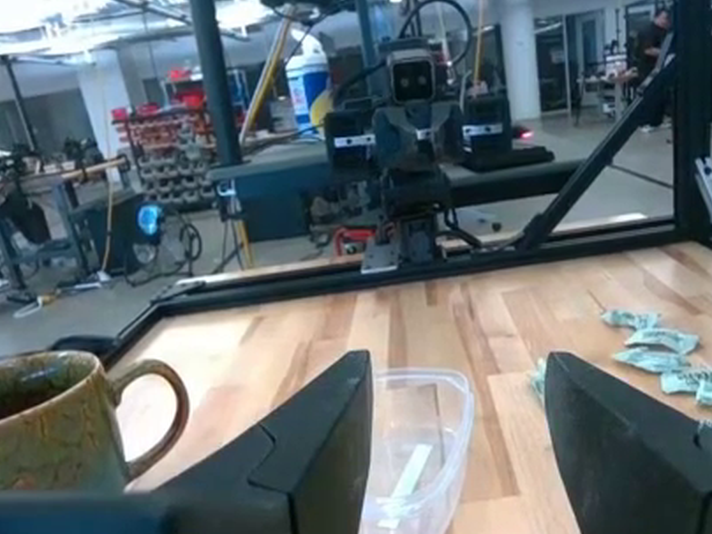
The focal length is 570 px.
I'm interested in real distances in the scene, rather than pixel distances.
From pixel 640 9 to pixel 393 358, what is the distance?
3596 mm

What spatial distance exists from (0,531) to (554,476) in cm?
30.4

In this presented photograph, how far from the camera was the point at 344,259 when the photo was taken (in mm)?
639

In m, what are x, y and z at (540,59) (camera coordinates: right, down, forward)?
(1.105, -1.244, 3.339)

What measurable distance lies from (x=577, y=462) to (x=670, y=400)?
291 mm

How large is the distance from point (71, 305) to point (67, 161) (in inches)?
42.53

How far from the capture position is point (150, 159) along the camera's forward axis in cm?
357.1

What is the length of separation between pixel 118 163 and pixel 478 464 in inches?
144.26

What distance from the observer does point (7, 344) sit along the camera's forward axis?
9.131ft

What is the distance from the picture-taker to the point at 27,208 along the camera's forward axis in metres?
3.616

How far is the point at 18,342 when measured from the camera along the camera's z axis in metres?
2.783

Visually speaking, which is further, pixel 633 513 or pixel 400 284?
pixel 400 284

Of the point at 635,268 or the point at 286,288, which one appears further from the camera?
the point at 286,288

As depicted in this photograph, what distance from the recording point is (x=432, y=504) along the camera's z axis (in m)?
0.295

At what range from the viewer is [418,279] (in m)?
0.563

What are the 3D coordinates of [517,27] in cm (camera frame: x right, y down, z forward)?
(94.6, -140.1, 327.7)

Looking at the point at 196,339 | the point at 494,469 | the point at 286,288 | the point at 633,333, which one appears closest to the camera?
the point at 494,469

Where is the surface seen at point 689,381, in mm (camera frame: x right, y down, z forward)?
(208, 71, 335)

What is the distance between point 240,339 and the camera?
1.685 ft

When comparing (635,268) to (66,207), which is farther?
(66,207)

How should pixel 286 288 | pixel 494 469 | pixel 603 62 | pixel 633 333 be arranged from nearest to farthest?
1. pixel 494 469
2. pixel 633 333
3. pixel 286 288
4. pixel 603 62

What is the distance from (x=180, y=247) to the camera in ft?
11.914

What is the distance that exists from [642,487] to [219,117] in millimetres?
882
